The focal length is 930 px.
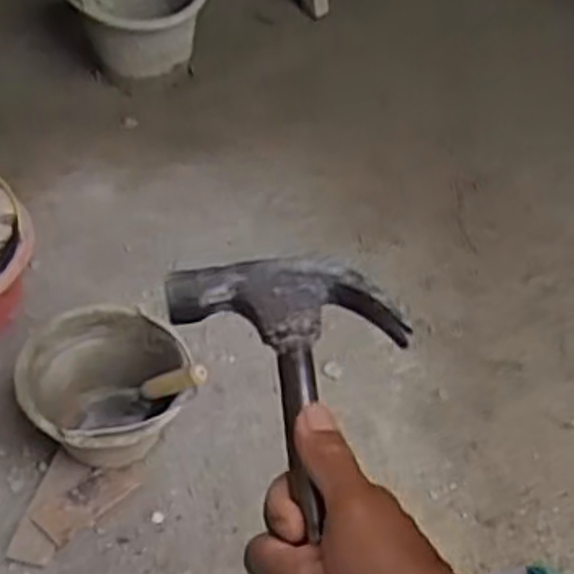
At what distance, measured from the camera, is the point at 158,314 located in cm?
164.3

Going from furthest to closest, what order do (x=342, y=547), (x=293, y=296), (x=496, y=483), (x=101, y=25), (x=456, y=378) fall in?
(x=101, y=25) → (x=456, y=378) → (x=496, y=483) → (x=293, y=296) → (x=342, y=547)

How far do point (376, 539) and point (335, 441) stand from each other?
0.057 meters

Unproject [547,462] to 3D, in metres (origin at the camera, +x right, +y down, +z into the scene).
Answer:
(0.450, 0.305, 1.599)

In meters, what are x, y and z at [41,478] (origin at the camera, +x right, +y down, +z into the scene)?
(-0.408, 0.319, 1.521)

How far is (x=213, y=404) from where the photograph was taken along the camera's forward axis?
165.6 centimetres

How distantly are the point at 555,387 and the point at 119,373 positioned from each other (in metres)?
0.802

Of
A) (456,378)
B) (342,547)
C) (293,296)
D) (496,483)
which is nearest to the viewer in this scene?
(342,547)

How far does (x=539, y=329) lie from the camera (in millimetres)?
1878

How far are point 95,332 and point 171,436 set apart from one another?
8.80 inches

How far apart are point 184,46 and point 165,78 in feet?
0.393

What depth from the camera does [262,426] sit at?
1677 mm

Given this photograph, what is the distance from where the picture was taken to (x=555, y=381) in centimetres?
174.4

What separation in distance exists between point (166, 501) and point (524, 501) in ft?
1.981

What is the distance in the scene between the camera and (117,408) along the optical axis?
1578 mm

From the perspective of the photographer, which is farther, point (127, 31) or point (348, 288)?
point (127, 31)

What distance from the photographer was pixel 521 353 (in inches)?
71.21

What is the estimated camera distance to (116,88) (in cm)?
267.9

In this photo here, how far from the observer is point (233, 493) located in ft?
5.090

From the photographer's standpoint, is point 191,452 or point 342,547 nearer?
point 342,547

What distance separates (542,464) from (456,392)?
207 mm

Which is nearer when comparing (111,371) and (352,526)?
(352,526)

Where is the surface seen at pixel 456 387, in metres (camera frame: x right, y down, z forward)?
(0.314, 0.188, 1.724)
